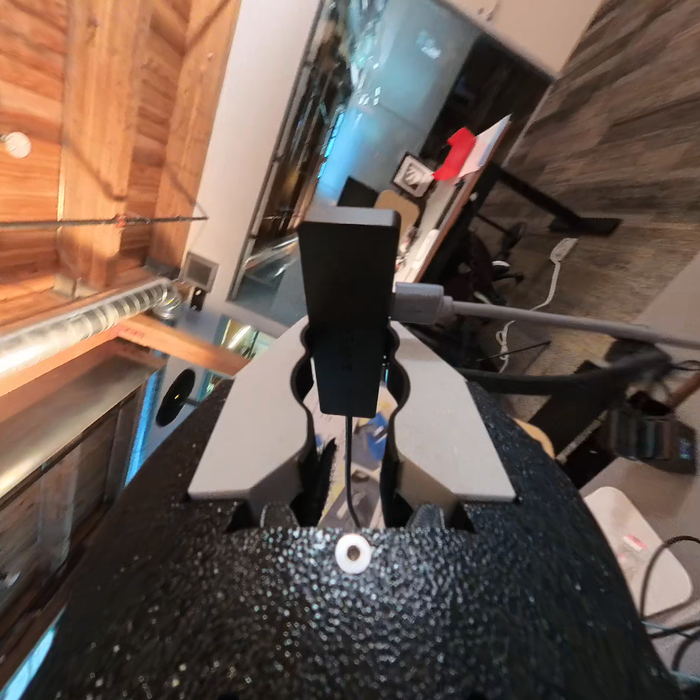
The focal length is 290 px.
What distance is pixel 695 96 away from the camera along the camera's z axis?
149.1cm

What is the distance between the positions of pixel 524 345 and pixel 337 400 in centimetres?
208.5

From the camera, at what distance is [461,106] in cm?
315.2

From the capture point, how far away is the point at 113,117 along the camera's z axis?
2091 millimetres

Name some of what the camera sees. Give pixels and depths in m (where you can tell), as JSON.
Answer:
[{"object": "black USB hub", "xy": [348, 265], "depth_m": 0.094}, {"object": "grey plug", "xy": [418, 303], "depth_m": 0.108}, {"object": "thin black cord", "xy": [348, 454]}]

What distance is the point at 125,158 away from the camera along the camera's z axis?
7.349 feet

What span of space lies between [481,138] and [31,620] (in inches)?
293.36

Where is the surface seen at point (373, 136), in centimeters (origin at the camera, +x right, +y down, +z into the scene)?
(26.6, -237.9, 327.3)

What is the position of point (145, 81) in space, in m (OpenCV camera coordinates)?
(-1.796, -2.359, 2.576)

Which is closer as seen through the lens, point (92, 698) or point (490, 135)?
point (92, 698)

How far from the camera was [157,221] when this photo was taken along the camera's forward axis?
103.65 inches

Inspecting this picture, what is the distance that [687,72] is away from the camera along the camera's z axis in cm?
160.0

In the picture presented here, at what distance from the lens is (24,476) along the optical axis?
5.747ft

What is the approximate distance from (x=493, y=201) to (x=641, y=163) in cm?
168.2

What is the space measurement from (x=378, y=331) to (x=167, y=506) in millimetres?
82

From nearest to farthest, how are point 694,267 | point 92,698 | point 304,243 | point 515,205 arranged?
point 92,698 < point 304,243 < point 694,267 < point 515,205

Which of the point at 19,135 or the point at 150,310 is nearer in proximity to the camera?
the point at 19,135

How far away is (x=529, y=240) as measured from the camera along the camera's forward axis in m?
2.303
